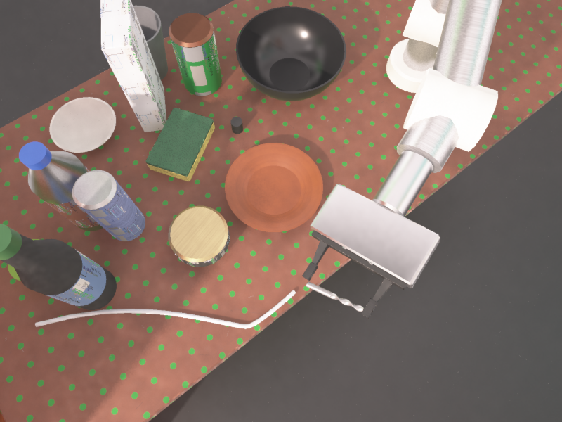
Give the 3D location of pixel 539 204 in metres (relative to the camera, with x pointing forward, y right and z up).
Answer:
(1.449, 0.903, 0.023)

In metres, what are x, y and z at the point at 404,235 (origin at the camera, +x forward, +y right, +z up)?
(0.446, 0.132, -0.026)

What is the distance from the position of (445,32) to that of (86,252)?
0.560 metres

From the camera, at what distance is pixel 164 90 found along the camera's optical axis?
0.717m

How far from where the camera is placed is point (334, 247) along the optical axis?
47.0 cm

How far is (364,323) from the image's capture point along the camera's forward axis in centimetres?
128.7

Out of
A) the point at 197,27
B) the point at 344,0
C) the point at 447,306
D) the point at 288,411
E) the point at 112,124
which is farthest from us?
the point at 447,306

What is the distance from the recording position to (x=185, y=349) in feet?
1.850

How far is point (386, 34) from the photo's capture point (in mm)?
776

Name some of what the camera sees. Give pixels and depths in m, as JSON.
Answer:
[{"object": "bottle", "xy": [57, 270], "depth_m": 0.445}, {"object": "cap", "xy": [237, 125], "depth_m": 0.670}, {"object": "box", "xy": [133, 62], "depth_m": 0.542}, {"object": "can", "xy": [196, 53], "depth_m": 0.619}]

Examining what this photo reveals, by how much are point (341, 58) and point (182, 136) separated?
290 millimetres

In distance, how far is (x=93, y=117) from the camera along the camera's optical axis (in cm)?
69.2

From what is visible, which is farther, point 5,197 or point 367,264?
point 5,197

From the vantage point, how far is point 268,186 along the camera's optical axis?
2.138 feet

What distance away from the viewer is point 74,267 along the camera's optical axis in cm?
46.6

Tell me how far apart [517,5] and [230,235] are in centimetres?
71.7

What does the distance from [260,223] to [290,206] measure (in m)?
0.056
